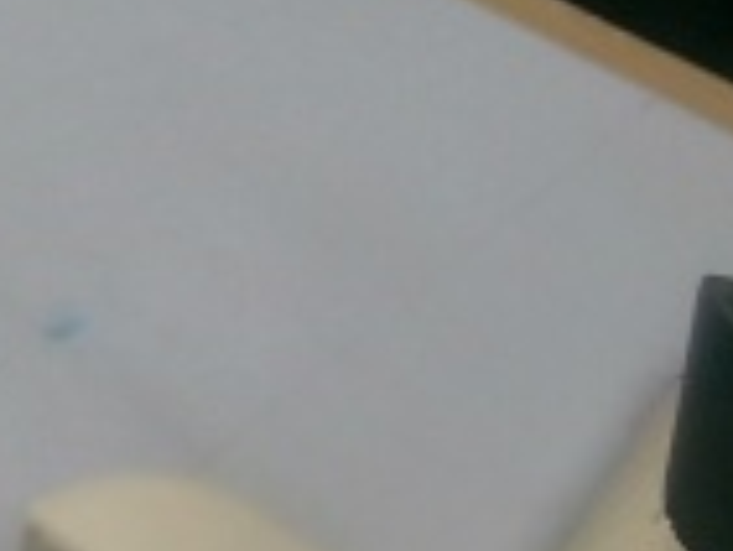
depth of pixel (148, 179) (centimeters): 30.0
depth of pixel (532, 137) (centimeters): 38.4
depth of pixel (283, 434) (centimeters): 24.1
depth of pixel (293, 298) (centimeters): 27.9
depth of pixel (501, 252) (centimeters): 32.4
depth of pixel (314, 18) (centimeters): 41.1
